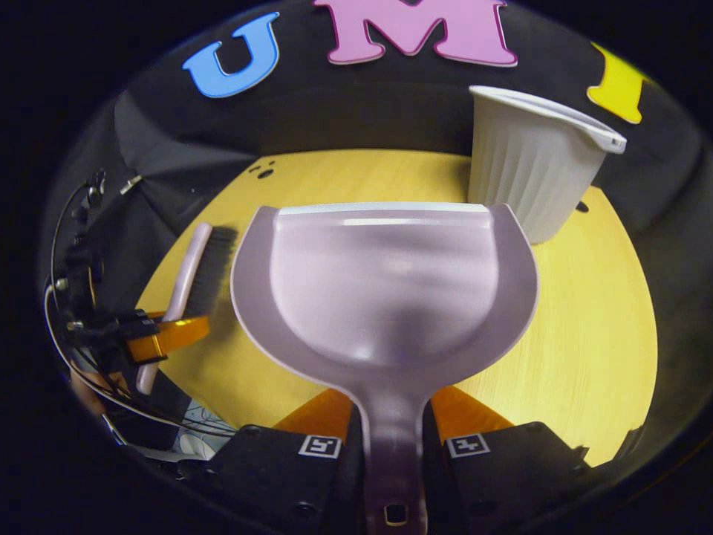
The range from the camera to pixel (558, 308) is 7 inches.
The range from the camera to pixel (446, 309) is 6 inches.
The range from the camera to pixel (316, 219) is 7 inches.
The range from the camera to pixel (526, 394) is 6 inches.
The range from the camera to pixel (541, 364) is 6 inches.
